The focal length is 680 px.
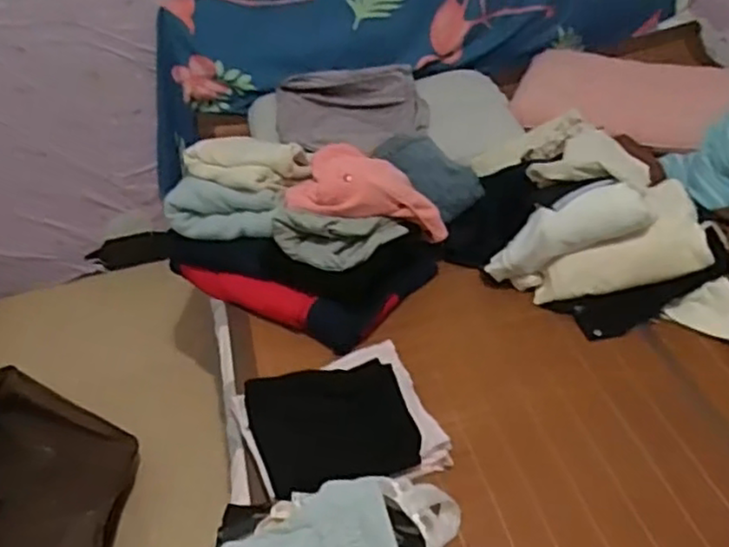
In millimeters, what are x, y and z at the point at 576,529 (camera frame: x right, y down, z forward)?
(306, 368, 977)

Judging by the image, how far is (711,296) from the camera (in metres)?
1.259

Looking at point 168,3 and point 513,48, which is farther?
point 513,48

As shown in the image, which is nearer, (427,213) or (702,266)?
(702,266)

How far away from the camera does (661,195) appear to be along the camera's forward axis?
52.52 inches

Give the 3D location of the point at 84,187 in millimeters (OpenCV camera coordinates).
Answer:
(-841, -259, 2039)

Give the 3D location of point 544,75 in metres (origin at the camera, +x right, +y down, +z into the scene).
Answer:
(0.516, -0.568, 1.943)

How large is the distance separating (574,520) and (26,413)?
1163 mm

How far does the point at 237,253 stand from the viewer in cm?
137.6

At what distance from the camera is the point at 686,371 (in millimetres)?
1161

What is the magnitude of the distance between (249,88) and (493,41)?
2.284ft

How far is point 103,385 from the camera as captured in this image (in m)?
2.102

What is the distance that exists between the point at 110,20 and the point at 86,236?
68.9cm

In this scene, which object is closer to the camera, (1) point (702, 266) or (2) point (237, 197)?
(1) point (702, 266)

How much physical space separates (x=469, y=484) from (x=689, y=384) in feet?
1.340

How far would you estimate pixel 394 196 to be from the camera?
4.302 ft

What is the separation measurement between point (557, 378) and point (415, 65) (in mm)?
1070

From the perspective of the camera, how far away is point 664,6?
2.069m

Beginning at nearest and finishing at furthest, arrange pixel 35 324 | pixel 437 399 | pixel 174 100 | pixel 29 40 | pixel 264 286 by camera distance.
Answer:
pixel 437 399 → pixel 264 286 → pixel 29 40 → pixel 174 100 → pixel 35 324

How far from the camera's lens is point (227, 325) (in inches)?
53.16

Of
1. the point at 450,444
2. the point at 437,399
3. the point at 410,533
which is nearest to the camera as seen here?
the point at 410,533

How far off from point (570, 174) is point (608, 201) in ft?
0.342

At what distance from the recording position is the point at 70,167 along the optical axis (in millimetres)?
1990
